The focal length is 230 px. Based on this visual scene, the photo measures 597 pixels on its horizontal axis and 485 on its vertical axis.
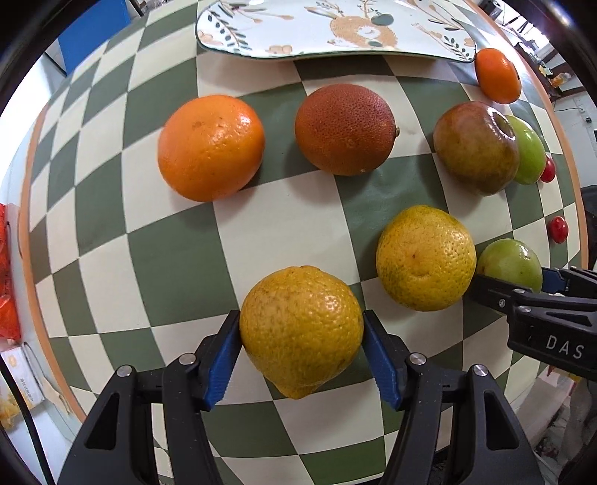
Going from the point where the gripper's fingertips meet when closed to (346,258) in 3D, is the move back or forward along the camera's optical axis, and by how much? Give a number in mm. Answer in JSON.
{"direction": "forward", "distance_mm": 20}

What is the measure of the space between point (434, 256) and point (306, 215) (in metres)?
0.084

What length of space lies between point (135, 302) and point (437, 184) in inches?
10.24

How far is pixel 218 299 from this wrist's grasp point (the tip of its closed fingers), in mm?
61

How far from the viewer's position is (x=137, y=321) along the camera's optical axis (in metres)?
0.151

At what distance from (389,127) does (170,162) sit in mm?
122

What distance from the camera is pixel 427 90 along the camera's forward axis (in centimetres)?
14.5

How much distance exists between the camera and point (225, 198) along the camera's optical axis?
0.148m

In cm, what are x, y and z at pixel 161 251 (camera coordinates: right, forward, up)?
(-10.5, 14.9, 0.1)

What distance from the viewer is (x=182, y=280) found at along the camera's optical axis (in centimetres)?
15.0

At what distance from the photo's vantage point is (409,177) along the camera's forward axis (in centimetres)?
14.8

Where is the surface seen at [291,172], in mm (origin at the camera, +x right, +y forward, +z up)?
(-6, 148, 55)

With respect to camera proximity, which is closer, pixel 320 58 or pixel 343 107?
pixel 343 107

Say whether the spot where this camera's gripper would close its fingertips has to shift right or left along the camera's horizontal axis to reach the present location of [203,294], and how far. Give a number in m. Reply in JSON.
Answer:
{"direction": "left", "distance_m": 0.068}

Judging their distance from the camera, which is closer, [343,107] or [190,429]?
[190,429]

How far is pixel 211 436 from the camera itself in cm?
15.6

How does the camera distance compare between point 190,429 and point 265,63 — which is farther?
point 265,63

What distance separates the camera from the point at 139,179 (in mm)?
147

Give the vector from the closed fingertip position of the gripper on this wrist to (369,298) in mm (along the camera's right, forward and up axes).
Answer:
(48, 21, 4)

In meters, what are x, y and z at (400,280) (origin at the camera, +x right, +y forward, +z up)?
(0.053, 0.112, -0.014)

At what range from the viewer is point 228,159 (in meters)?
0.109

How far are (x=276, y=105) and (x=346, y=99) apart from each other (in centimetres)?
7.1

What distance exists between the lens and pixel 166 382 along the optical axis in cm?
5.8

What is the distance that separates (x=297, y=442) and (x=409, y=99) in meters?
0.318

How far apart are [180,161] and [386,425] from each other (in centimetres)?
25.8

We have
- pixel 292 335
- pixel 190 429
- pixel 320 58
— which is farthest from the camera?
pixel 320 58

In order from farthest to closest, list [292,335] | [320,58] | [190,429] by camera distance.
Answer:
1. [320,58]
2. [292,335]
3. [190,429]
